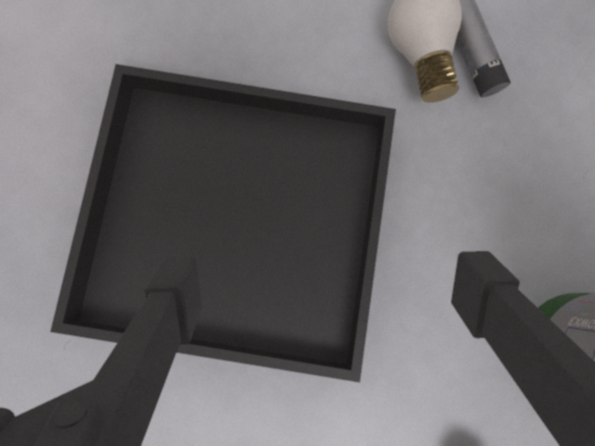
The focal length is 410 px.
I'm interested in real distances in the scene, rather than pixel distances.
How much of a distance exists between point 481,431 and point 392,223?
9.9cm

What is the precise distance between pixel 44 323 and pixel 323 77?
0.17m

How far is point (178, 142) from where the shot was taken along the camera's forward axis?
195mm

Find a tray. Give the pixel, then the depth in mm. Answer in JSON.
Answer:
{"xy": [237, 211], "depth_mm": 190}

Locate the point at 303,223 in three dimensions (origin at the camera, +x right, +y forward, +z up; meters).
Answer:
(0.003, 0.190, 0.000)

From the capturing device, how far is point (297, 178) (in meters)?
0.19

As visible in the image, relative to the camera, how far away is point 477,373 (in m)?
0.18

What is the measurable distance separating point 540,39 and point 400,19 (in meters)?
0.08

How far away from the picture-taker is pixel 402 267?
0.19m

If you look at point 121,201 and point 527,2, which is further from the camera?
point 527,2

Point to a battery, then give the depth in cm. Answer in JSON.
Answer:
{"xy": [480, 51], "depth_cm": 19.3}

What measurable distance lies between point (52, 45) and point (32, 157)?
5.8cm

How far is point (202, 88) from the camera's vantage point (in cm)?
18.7

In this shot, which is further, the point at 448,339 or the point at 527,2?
the point at 527,2

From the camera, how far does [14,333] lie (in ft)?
0.60

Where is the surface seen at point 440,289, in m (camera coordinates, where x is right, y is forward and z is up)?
(0.066, 0.190, -0.031)

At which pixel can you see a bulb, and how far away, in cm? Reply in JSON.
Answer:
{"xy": [428, 43], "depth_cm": 18.0}

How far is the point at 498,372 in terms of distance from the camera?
185mm

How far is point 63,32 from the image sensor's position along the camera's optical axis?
0.20 m
